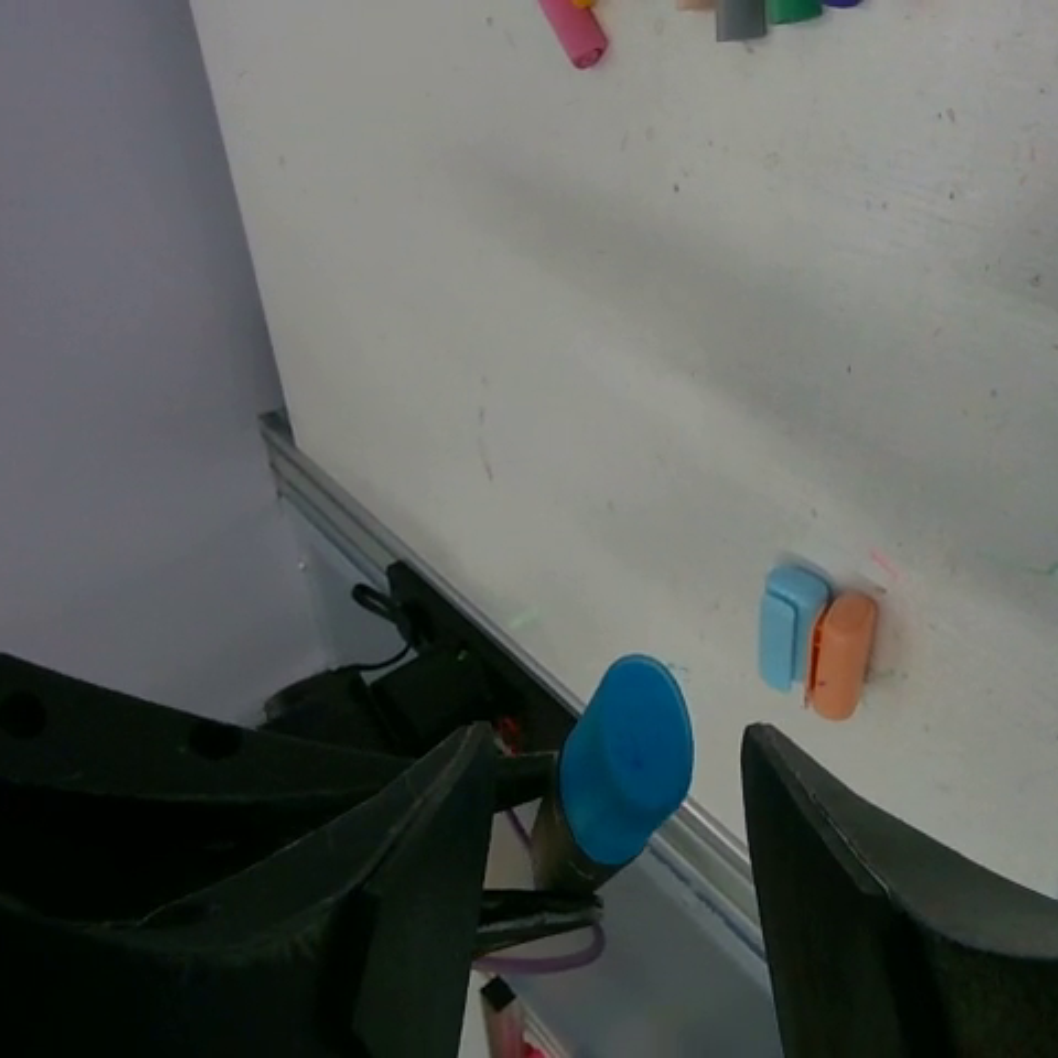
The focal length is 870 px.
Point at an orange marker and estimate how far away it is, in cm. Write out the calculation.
Pixel: (845, 627)
Edge pixels: (827, 716), (852, 593)
Span in pixels = sqrt((852 - 827)^2 + (716 - 593)^2) = 126 px
Actual span: about 4.4 cm
Depth = focal length * actual span / span in pixels = 870 * 4.4 / 126 = 30.4 cm
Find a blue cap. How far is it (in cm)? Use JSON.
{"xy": [624, 759], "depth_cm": 14.0}
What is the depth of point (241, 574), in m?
0.75
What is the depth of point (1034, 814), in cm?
27.6
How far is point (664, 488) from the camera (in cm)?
34.8
